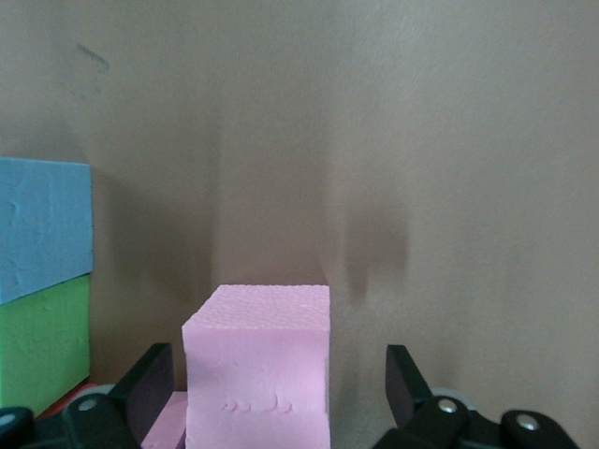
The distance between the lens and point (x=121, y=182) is 19.6 centimetres.
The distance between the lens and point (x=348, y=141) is 18.7 centimetres.
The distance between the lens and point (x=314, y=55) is 18.3 centimetres.
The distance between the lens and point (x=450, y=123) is 18.3 centimetres.
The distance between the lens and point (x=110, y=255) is 20.2 centimetres.
